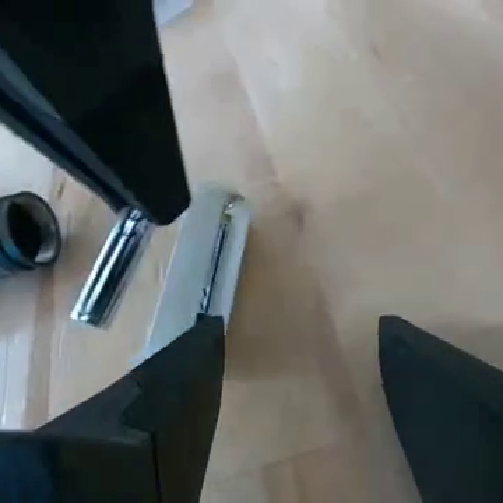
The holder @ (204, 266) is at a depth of 136mm.
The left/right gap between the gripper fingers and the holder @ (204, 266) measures 27mm left.
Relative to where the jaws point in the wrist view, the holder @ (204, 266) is 6mm up.
